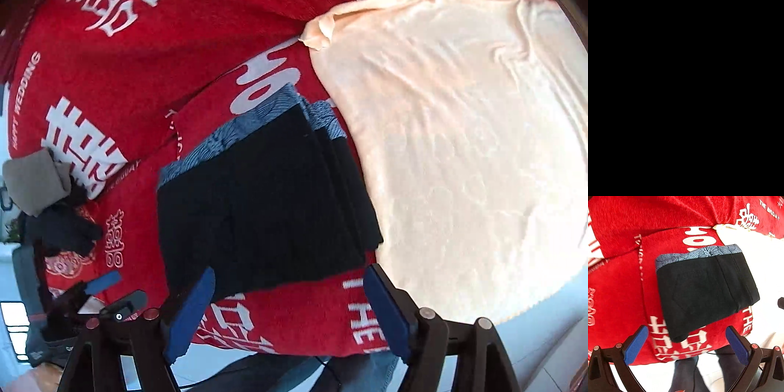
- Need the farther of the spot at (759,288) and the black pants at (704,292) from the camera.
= spot at (759,288)
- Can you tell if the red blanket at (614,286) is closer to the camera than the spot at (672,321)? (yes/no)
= No.
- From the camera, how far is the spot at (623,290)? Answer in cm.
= 26.7
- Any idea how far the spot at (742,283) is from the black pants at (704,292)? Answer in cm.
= 11.6
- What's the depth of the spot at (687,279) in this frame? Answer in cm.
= 21.5
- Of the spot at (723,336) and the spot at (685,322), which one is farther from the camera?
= spot at (723,336)
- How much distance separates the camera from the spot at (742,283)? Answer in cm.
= 22.4
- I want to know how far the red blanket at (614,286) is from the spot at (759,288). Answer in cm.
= 54.7
